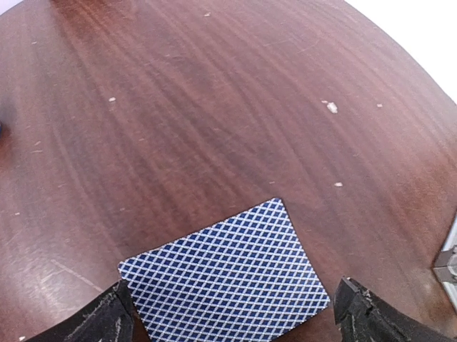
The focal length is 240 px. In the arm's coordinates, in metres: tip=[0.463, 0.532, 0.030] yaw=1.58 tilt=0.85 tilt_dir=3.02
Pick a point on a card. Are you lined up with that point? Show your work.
Card: pixel (237, 281)
Spot straight below the gripper: (233, 296)
Gap right in the image: about 0.002 m
Gap up in the image: about 0.008 m
Image right, in the arm's axes = (cos(yaw), sin(yaw)) = (cos(1.58), sin(1.58)) = (-0.009, 1.000)
Image up, in the arm's axes = (-sin(yaw), cos(yaw)) = (-1.000, -0.009)
Move = gap right * image right + gap up * image up = 0.002 * (-0.009, 1.000) + 0.008 * (-1.000, -0.009) = (-0.008, 0.002) m
Goal = tip + move = (0.463, 0.532) + (-0.008, 0.002) = (0.455, 0.534) m
Distance to move = sqrt((-0.008)^2 + 0.002^2) = 0.008 m
Lined up (within 0.02 m)? 0.008 < 0.02, so yes
